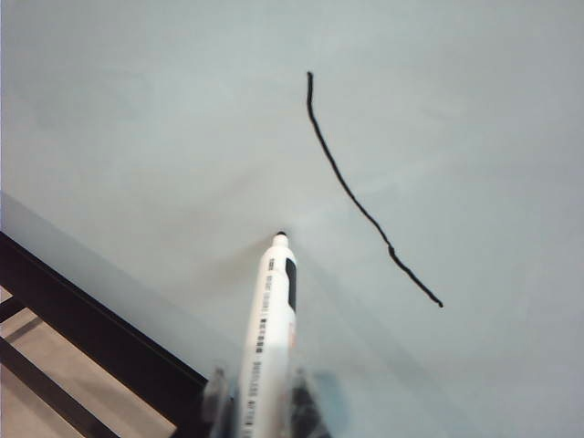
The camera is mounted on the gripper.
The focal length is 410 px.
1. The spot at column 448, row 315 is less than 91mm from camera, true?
no
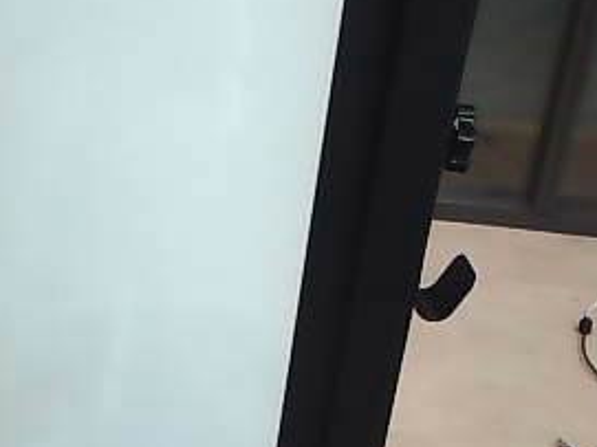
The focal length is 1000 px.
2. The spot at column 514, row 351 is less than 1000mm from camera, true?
no
